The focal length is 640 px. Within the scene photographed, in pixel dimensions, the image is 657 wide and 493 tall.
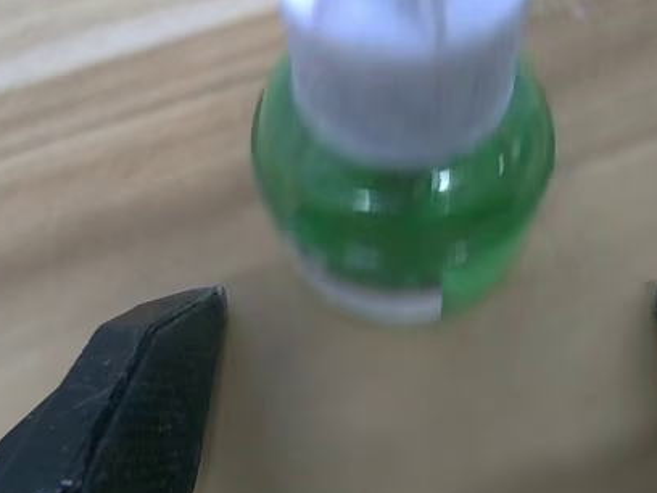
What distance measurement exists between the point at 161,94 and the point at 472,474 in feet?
0.303

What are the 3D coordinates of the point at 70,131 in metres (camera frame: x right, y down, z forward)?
(-0.051, -0.023, 0.130)

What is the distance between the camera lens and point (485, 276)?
0.096m

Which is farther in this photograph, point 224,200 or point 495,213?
point 224,200

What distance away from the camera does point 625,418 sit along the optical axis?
3.62 inches

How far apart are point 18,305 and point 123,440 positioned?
57 mm

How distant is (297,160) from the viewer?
7.7 centimetres

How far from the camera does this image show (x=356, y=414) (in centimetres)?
9.8

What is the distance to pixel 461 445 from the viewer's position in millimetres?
94

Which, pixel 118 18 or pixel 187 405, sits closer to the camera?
pixel 187 405

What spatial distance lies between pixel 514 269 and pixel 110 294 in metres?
0.069

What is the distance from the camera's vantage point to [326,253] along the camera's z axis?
8.5cm

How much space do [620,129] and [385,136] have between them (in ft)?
0.232

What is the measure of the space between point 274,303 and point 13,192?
0.057 metres

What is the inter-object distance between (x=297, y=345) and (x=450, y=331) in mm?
25

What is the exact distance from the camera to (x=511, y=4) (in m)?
0.052

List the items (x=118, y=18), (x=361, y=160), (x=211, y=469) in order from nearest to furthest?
(x=361, y=160)
(x=211, y=469)
(x=118, y=18)

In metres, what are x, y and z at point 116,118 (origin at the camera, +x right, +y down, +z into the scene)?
(-0.041, -0.025, 0.130)

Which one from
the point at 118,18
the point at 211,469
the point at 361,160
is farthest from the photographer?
the point at 118,18

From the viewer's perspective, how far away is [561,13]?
0.423 ft

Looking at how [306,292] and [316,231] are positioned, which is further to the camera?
[306,292]

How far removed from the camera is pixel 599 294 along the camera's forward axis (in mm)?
101

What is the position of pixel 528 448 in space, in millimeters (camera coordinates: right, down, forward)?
(30, 30, 92)
